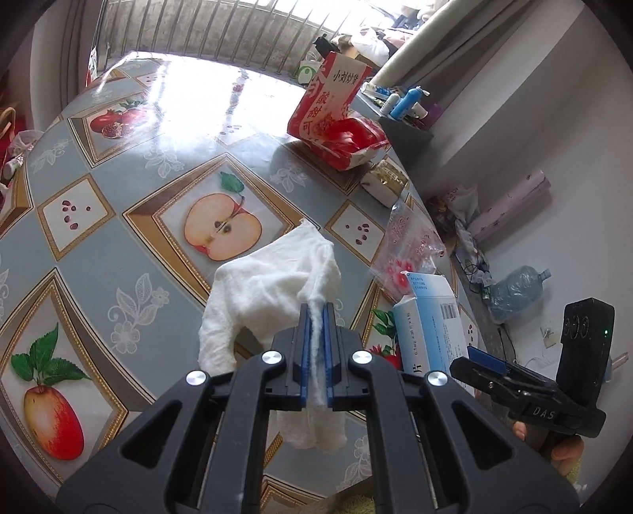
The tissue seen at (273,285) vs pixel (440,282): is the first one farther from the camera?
no
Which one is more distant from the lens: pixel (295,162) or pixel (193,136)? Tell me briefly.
Pixel (295,162) is more distant.
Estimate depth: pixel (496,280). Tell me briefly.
1.453m or so.
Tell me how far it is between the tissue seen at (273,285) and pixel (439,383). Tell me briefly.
Close to 0.097m.
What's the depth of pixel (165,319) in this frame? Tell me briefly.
About 0.137m.
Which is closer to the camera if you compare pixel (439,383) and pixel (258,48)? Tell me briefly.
Pixel (439,383) is closest.
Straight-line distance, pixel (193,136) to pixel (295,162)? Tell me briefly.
Around 0.132m, point to point.
